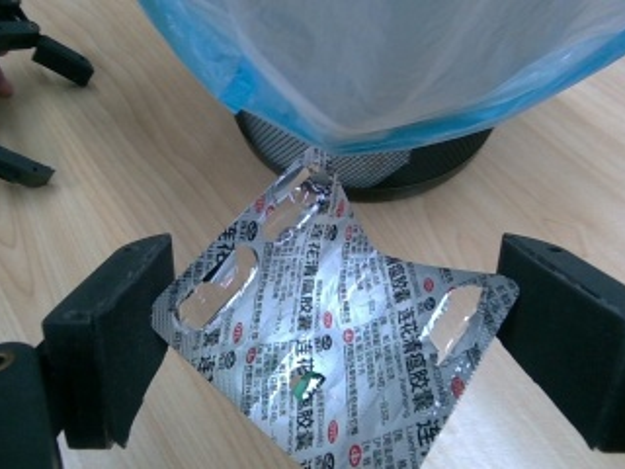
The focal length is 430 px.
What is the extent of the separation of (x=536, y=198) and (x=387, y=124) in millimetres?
160

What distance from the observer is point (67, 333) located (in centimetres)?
6.2

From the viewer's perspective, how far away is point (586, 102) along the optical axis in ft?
1.03

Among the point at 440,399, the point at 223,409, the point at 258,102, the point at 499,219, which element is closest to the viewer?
the point at 440,399

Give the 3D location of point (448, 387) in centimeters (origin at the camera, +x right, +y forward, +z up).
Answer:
(2.4, 7.5, -2.7)

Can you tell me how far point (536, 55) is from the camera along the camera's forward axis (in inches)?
6.57

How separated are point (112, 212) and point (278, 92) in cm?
16.3

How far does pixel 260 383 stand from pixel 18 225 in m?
0.27

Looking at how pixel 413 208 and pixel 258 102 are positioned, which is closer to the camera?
pixel 258 102

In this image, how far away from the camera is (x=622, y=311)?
2.70 inches

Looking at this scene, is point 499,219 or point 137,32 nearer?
point 499,219

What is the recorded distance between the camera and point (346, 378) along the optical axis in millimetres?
83

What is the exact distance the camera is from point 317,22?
0.14m

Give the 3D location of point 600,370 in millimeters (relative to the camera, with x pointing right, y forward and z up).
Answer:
(48, 72, -23)

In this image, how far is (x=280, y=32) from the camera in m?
0.15

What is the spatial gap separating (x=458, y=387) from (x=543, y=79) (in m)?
0.15

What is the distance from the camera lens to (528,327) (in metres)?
0.09
